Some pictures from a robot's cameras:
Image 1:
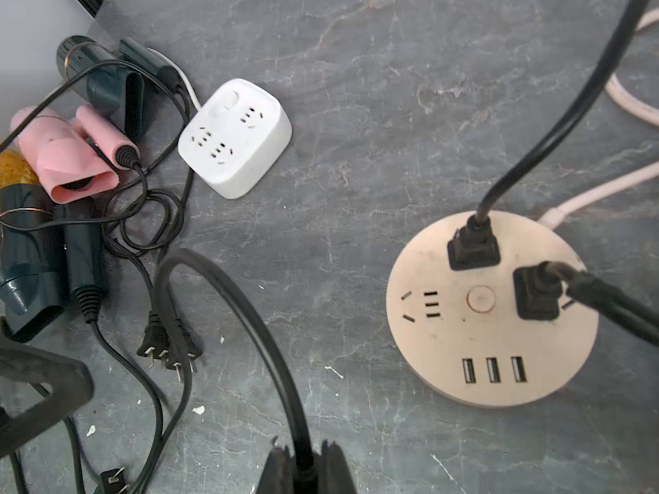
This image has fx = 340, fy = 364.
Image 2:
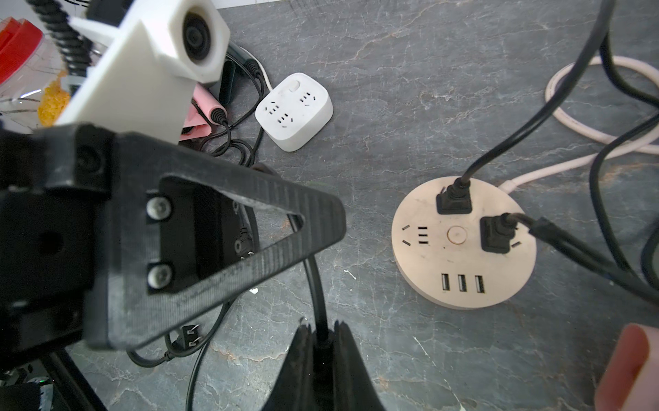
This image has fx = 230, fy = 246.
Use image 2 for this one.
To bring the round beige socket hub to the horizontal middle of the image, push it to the left.
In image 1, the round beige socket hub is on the right.
